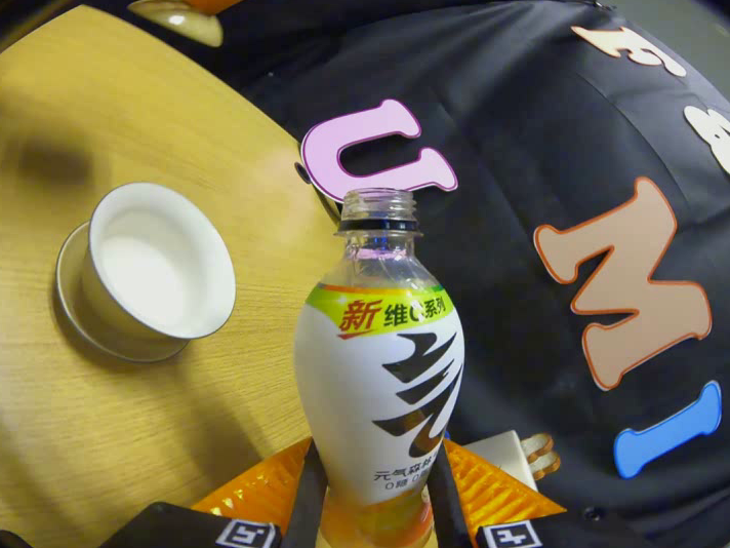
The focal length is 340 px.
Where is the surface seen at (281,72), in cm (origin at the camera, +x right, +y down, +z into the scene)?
(-22.3, -60.1, 68.2)

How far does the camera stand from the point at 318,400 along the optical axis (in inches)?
3.62

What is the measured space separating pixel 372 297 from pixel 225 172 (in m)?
0.35

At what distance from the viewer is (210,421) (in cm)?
16.3

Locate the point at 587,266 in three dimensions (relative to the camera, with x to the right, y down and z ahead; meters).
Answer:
(0.389, -0.024, 0.478)

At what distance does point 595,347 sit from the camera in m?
0.45

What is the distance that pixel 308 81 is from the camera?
0.69m

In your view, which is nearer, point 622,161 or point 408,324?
point 408,324

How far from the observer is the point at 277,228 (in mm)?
405

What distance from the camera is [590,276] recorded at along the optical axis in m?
0.47

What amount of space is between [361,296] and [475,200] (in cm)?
56.3

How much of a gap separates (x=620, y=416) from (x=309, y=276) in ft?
2.00

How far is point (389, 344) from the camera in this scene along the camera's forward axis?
8.3cm

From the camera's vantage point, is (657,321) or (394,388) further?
(657,321)

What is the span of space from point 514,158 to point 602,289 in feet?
1.06

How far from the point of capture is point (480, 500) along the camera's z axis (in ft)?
0.25

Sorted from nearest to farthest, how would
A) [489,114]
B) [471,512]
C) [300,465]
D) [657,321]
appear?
1. [471,512]
2. [300,465]
3. [657,321]
4. [489,114]

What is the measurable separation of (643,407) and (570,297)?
0.967 feet

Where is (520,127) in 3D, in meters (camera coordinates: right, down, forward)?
(0.307, -0.345, 0.550)

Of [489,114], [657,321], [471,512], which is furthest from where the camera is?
[489,114]

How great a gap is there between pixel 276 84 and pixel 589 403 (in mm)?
1071

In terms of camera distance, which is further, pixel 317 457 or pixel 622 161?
pixel 622 161

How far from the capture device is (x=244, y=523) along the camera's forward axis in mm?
60
